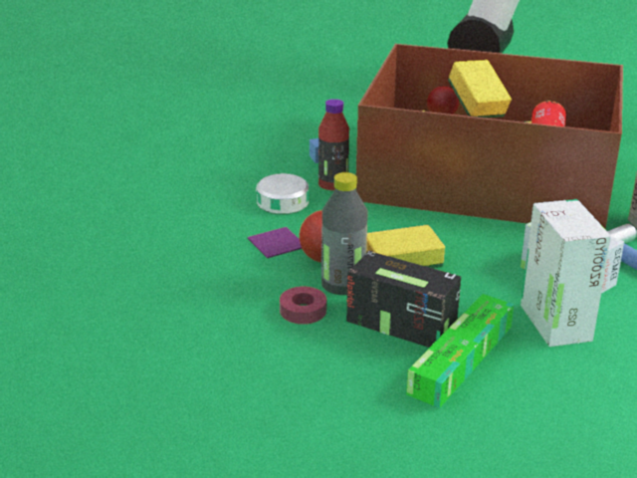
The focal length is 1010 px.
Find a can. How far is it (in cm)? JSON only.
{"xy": [283, 194], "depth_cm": 160.5}
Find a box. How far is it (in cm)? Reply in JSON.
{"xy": [564, 272], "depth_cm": 126.0}
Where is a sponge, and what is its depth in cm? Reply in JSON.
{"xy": [409, 245], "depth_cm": 146.9}
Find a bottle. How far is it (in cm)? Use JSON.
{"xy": [332, 144], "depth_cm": 165.2}
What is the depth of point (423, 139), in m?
1.577
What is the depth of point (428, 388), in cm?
120.3
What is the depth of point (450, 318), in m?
1.317
